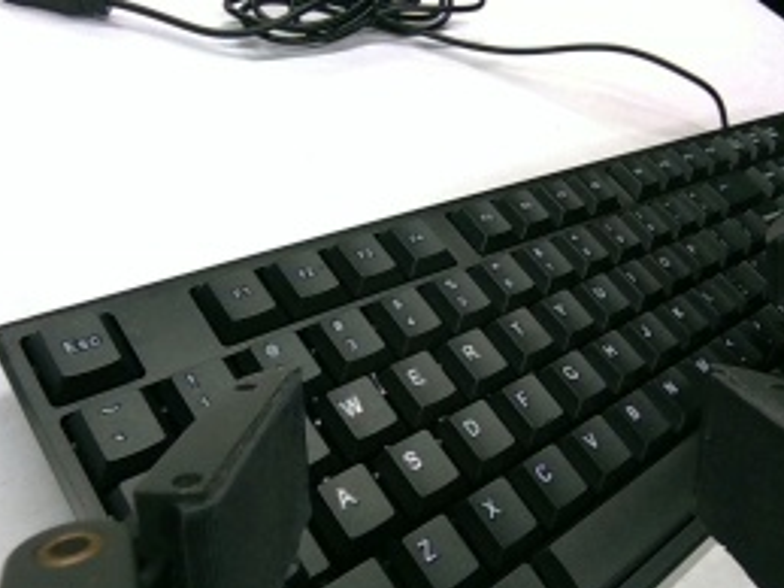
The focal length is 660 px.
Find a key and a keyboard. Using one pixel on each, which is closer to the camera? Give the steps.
Key: pixel (80, 356), depth ≈ 13.8 cm
Keyboard: pixel (507, 325), depth ≈ 18.5 cm
Depths: 13.8 < 18.5
Closer to the camera: key
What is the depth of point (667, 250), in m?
0.235
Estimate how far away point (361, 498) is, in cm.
14.1
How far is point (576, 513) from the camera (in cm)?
16.3
